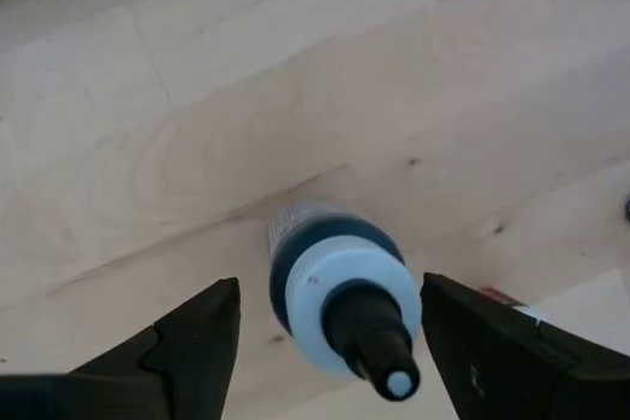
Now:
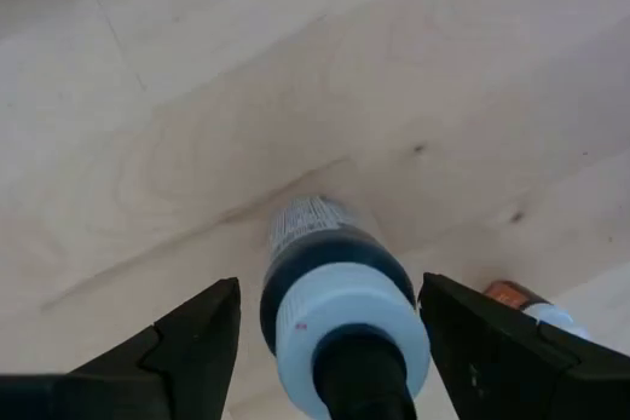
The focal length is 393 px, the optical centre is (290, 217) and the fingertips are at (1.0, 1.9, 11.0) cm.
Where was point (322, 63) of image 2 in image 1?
[329, 79]
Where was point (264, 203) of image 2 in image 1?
[266, 205]
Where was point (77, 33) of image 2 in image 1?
[107, 36]
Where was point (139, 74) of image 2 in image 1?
[161, 78]
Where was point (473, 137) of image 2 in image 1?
[462, 153]
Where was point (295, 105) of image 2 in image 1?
[302, 116]
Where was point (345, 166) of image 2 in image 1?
[345, 173]
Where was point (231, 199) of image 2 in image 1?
[236, 198]
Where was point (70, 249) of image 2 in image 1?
[79, 239]
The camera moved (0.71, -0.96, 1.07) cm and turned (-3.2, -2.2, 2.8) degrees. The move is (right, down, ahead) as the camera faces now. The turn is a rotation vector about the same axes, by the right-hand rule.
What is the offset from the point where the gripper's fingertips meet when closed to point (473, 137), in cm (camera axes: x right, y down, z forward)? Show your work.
Match in image 1: (462, 153)
Lens distortion: small
Without the rotation = (462, 153) rotated by (3.2, 2.2, -2.8) degrees = (478, 120)
Shift in y = 120 − 137 = -17 px
Pixels from centre = 120 − 217 = -97 px
Depth = (focal length × move down − pixels from centre × move ahead) ÷ shift = (393 × (-0.96) − (-97) × 1.07) ÷ (-17) = (-377.28 − (-103.79)) ÷ (-17) = -273.49 ÷ (-17) = 16.1 cm
Right of the camera = (x − centre x) × depth ÷ focal length = (473 − 290) × 16.1 ÷ 393 = 7.5 cm
Down from the camera = (y − centre y) × depth ÷ focal length = (137 − 217) × 16.1 ÷ 393 = -3.3 cm
From the fingertips = (right, down, depth) − fingertips = (7.5, -3.3, 16.1) − (1.0, 1.9, 11.0) = (6.5, -5.2, 5.1) cm
Would the fingertips close on that exact spot? no
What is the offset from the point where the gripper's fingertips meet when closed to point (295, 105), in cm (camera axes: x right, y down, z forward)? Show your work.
Match in image 1: (302, 116)
Lens distortion: small
Without the rotation = (302, 116) rotated by (3.2, 2.2, -2.8) degrees = (312, 91)
Shift in x = 312 − 295 = 17 px
Pixels from centre = 312 − 290 = 22 px
Depth = (focal length × move right − pixels from centre × move ahead) ÷ shift = (393 × 0.71 − 22 × 1.07) ÷ 17 = (279.03 − 23.54) ÷ 17 = 255.49 ÷ 17 = 15.0 cm
Right of the camera = (x − centre x) × depth ÷ focal length = (295 − 290) × 15.0 ÷ 393 = 0.2 cm
Down from the camera = (y − centre y) × depth ÷ focal length = (105 − 217) × 15.0 ÷ 393 = -4.3 cm
From the fingertips = (right, down, depth) − fingertips = (0.2, -4.3, 15.0) − (1.0, 1.9, 11.0) = (-0.8, -6.2, 4.0) cm
Would the fingertips close on that exact spot? no
